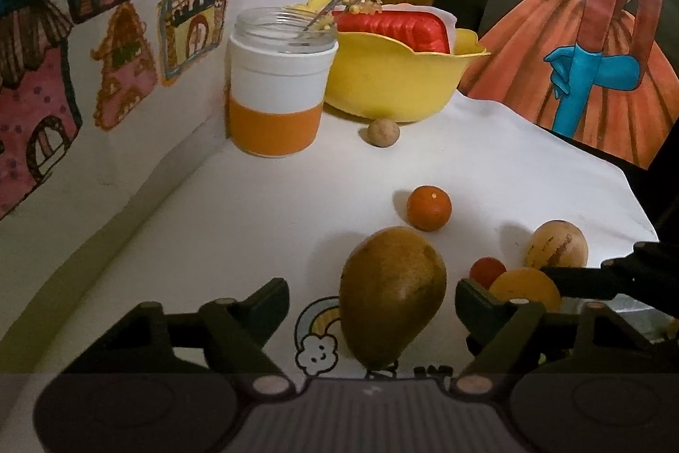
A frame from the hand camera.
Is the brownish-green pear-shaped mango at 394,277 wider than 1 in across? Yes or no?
Yes.
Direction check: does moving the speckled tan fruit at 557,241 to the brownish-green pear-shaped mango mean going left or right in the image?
Left.
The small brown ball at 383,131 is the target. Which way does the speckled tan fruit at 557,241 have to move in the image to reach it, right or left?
Left.
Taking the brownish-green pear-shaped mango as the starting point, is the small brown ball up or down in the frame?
Up.
